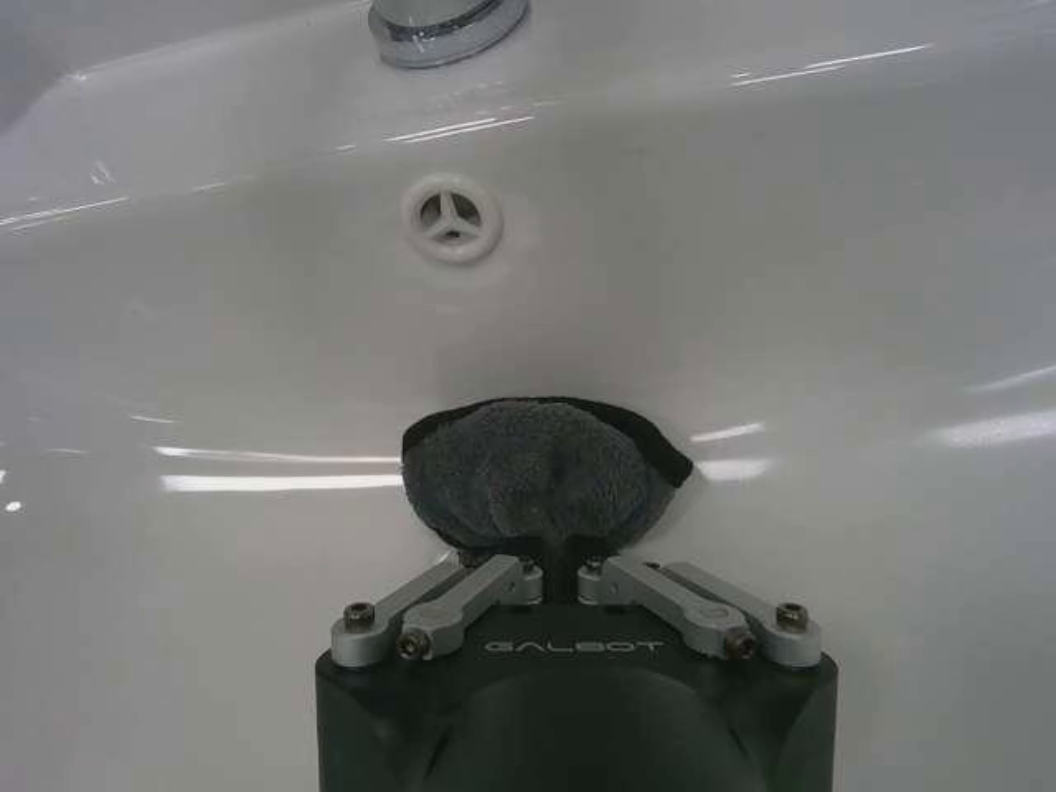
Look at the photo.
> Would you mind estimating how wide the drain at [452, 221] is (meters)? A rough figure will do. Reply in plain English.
The true width of the drain at [452, 221] is 0.03 meters.
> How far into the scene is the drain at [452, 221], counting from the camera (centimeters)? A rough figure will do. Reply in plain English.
Looking through the camera, the drain at [452, 221] is about 18 centimeters away.
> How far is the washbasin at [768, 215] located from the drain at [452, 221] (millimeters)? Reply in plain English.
From the washbasin at [768, 215] to the drain at [452, 221] it is 85 millimeters.
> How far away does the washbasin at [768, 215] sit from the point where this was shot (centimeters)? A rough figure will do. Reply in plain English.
Along the camera's viewing axis, the washbasin at [768, 215] is 17 centimeters out.
